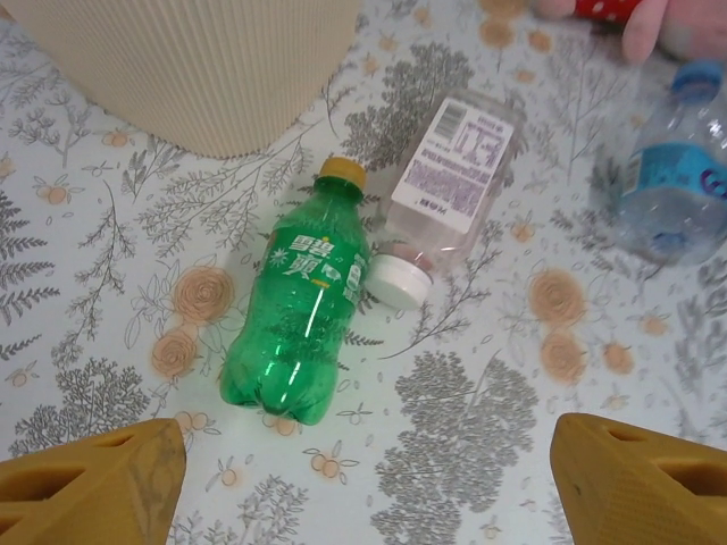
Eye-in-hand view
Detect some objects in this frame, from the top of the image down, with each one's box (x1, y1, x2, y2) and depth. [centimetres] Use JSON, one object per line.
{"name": "beige ribbed lampshade", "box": [1, 0, 359, 158], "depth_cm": 25.1}
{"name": "clear bottle with blue cap", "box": [617, 60, 727, 265], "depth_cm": 29.3}
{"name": "clear bottle with white cap", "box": [366, 89, 525, 310], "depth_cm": 28.6}
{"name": "green plastic bottle", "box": [220, 158, 370, 425], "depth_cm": 22.7}

